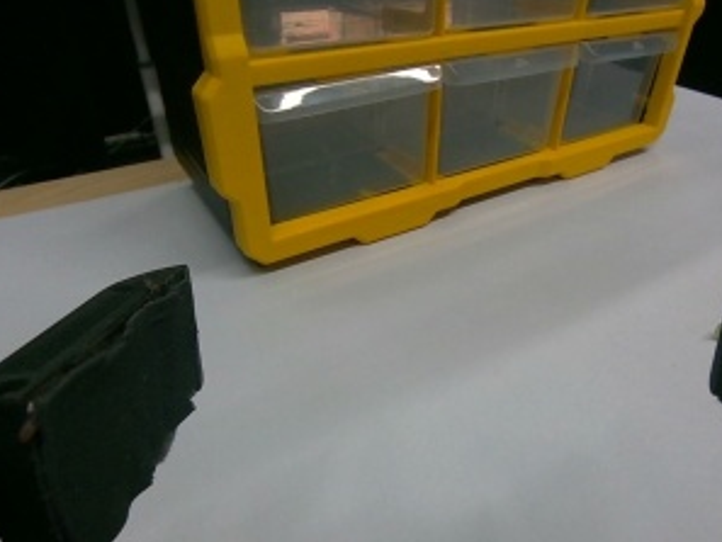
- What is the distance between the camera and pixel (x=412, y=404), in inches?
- 9.5 in
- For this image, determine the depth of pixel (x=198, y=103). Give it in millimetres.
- 262 mm
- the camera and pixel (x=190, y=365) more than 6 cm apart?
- yes
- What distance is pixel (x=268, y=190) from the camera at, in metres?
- 0.307 m
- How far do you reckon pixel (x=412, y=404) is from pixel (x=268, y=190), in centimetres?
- 14.7 cm
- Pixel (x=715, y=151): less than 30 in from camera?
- yes
